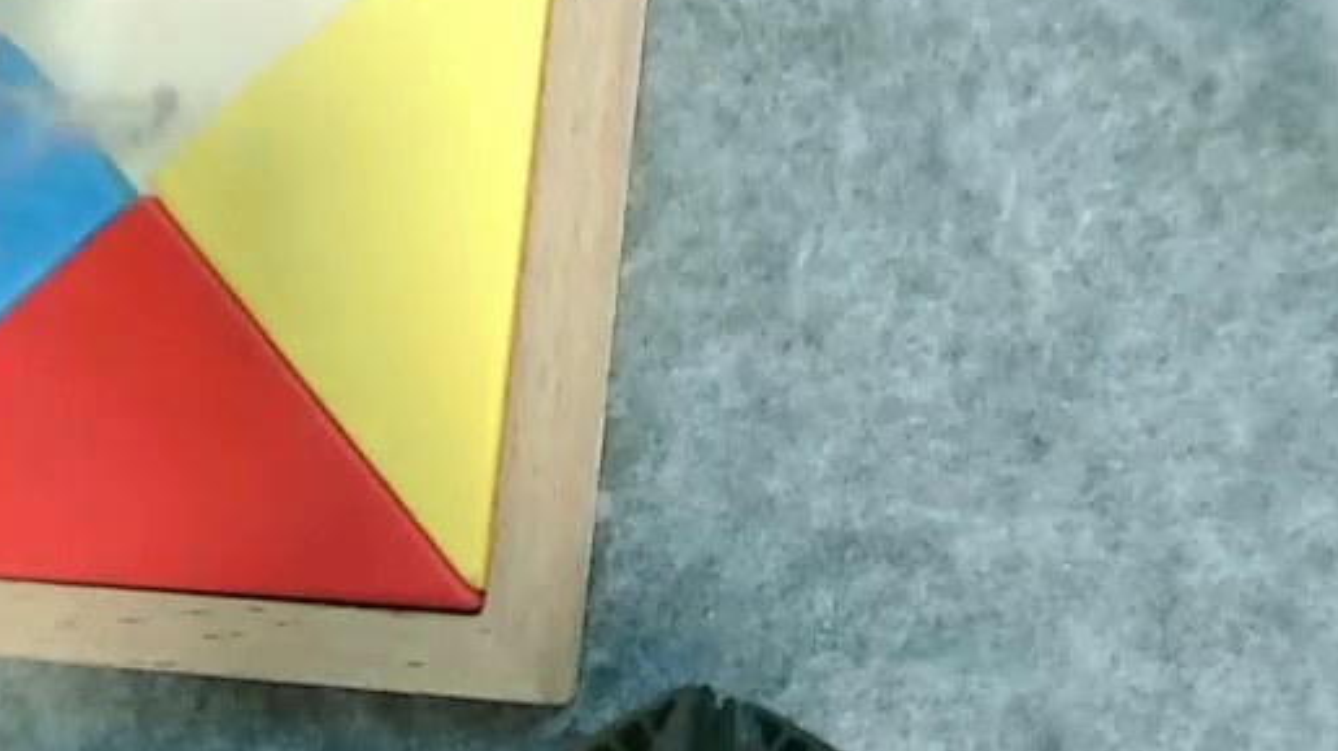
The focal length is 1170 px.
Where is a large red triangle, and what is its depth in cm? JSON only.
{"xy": [123, 437], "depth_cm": 14.0}
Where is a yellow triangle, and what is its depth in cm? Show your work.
Position in the image: (354, 196)
Edge pixels: (160, 191), (524, 233)
Size in the image = sqrt((524 - 160)^2 + (233 - 191)^2) = 366 px
Real size: about 4.6 cm
Distance = focal length * real size / size in the image = 1170 * 4.6 / 366 = 14.7 cm
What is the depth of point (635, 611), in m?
0.141
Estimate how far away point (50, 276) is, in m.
0.145
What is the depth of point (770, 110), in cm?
14.9
